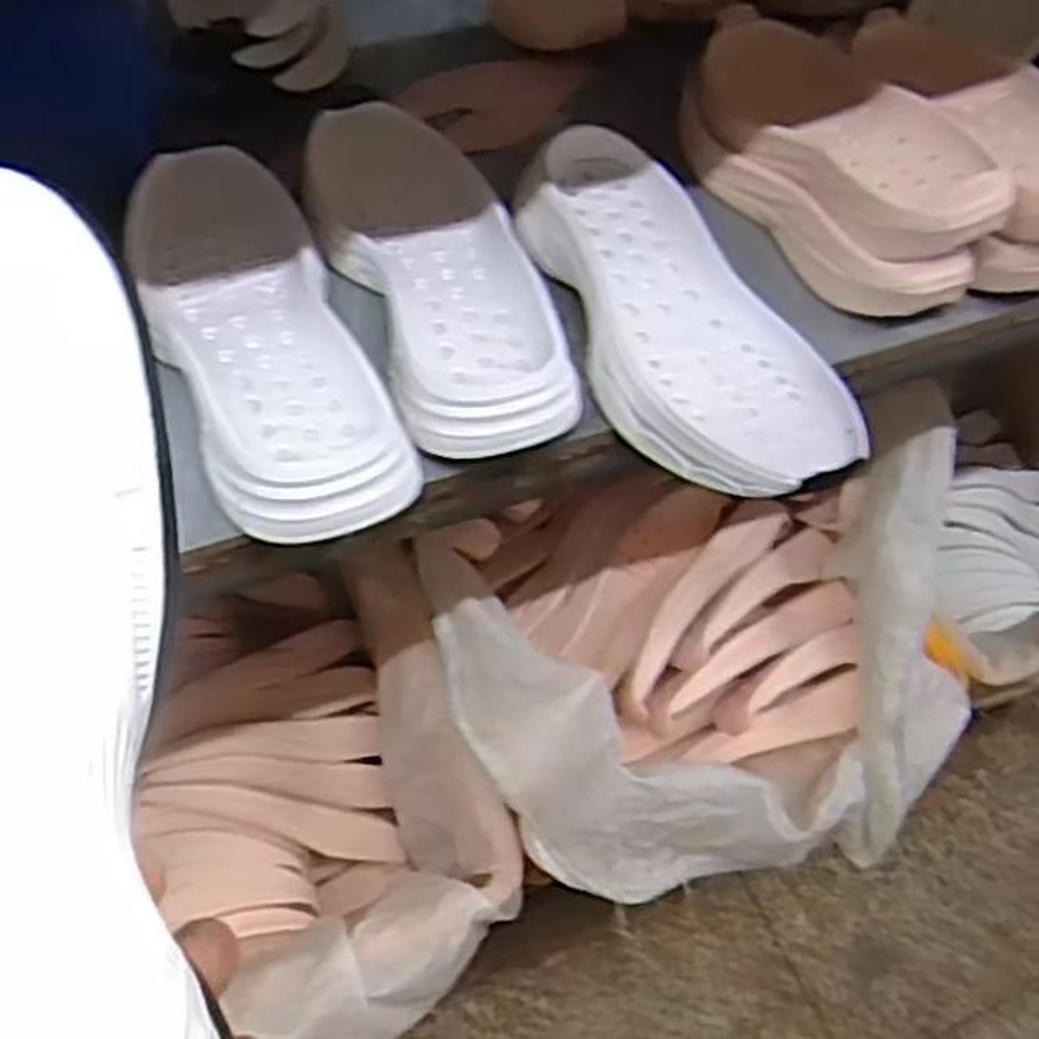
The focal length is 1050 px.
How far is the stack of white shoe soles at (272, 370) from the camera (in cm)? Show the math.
Edge pixels: (163, 153), (347, 535)
True size ≈ 23.4 cm
Size in pixels = √((347 - 163)² + (535 - 153)²) = 424 px
Depth = focal length × true size / size in pixels = 1050 × 23.4 / 424 = 57.9 cm
